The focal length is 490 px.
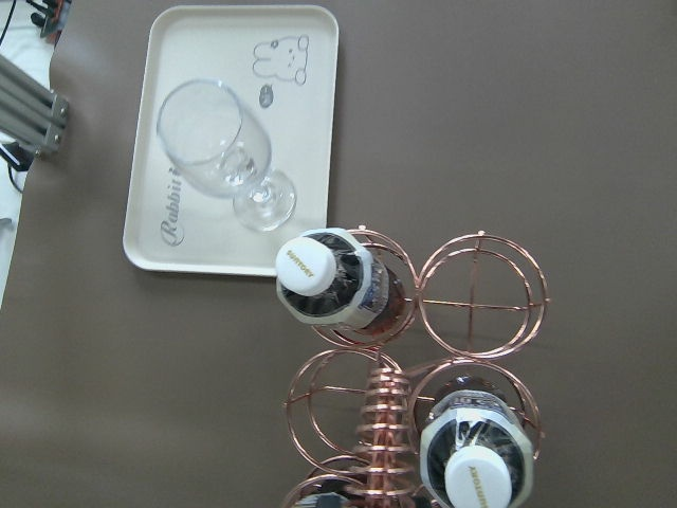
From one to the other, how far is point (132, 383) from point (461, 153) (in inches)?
16.13

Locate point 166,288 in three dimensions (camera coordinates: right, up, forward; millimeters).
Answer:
(-179, -33, 512)

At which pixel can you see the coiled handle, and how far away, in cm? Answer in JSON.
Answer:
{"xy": [383, 422], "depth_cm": 33.7}

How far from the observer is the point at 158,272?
1.689ft

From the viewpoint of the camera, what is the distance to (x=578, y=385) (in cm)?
46.4

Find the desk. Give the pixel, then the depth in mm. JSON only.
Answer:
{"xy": [528, 128], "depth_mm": 493}

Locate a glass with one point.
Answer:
[217, 153]

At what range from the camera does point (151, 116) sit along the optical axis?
1.747 ft

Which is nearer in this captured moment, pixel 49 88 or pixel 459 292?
pixel 459 292

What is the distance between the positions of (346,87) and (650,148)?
1.009 ft

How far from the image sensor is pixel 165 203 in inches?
20.56

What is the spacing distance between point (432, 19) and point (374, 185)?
0.187 m

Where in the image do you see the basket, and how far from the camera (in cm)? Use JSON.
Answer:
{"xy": [483, 307], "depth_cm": 47.7}

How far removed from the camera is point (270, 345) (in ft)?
1.629

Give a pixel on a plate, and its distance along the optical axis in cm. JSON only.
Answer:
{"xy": [307, 128], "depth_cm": 51.4}

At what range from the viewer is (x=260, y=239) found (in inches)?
20.01

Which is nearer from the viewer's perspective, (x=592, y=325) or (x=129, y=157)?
(x=592, y=325)

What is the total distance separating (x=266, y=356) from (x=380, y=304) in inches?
7.88

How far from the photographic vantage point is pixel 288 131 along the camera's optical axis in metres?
0.516

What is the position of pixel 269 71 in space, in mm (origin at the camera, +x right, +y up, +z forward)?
(-74, 198, 524)

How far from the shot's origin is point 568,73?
1.625ft

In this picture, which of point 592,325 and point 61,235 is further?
point 61,235
